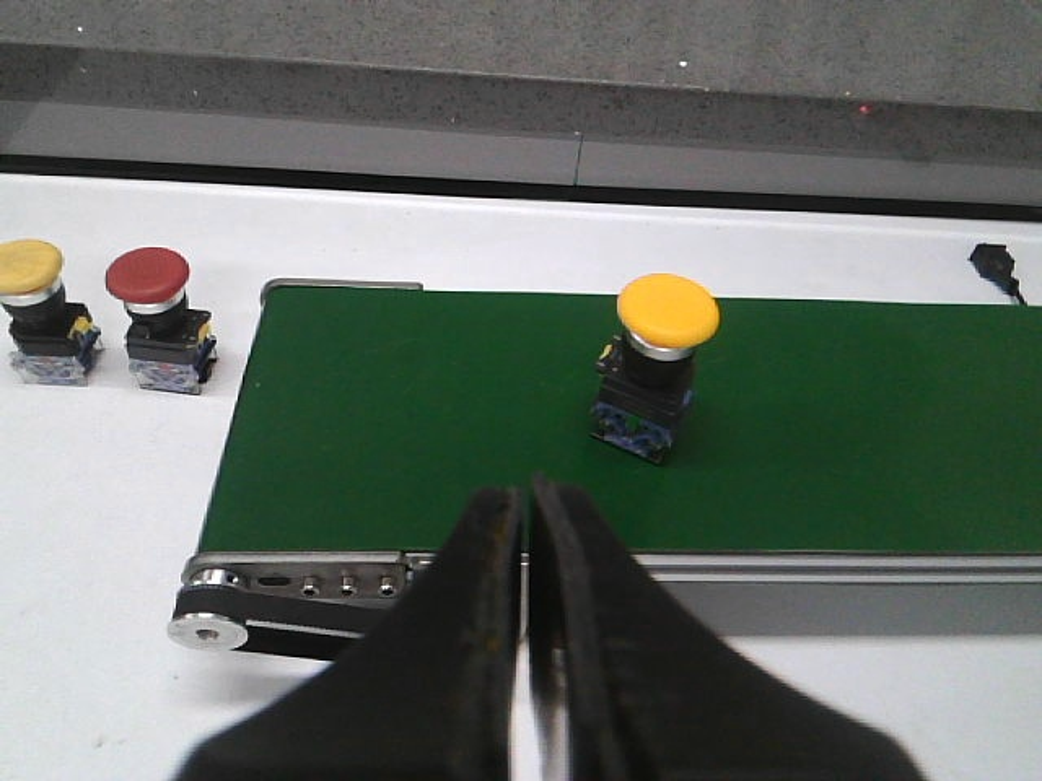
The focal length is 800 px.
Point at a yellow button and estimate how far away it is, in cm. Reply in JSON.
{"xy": [668, 309], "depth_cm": 29.9}
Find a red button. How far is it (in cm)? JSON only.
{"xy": [150, 275], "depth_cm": 39.0}
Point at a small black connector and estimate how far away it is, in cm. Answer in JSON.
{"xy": [993, 261], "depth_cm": 55.3}
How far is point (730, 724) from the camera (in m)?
0.061
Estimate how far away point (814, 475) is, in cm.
34.1
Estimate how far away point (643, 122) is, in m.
0.539
